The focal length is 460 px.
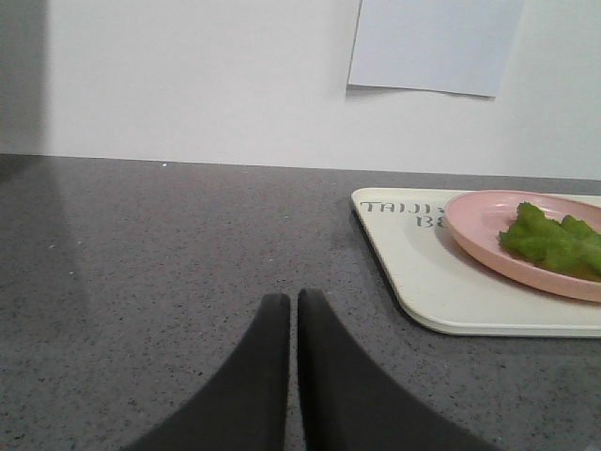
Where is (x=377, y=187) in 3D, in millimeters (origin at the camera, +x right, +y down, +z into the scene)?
(117, -22, 611)

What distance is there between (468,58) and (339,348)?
2.070 ft

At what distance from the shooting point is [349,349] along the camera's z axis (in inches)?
3.43

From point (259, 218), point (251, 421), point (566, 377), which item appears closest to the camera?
point (251, 421)

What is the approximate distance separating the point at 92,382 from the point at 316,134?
1.571 ft

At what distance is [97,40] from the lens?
0.60 meters

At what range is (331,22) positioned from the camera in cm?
60.8

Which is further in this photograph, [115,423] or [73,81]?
[73,81]

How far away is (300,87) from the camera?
638mm

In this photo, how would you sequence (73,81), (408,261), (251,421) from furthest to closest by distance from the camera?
(73,81)
(408,261)
(251,421)

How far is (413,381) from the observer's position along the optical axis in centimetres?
26.4

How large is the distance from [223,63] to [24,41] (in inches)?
9.82

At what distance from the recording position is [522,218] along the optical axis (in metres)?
0.46

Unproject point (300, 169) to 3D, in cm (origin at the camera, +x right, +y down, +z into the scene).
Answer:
(1.6, -4.9, 65.9)

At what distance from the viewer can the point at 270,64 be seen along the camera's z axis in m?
0.62

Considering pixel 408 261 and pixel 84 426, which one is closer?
pixel 84 426

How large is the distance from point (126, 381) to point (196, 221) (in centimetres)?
22.4

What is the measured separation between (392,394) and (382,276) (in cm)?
31.9

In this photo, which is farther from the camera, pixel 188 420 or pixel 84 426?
pixel 84 426

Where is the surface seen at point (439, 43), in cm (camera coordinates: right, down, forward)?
(19.9, -21.3, 62.0)

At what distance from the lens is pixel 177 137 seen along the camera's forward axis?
0.65m

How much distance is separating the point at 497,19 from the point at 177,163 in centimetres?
46.6

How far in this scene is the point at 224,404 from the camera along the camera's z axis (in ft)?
0.23
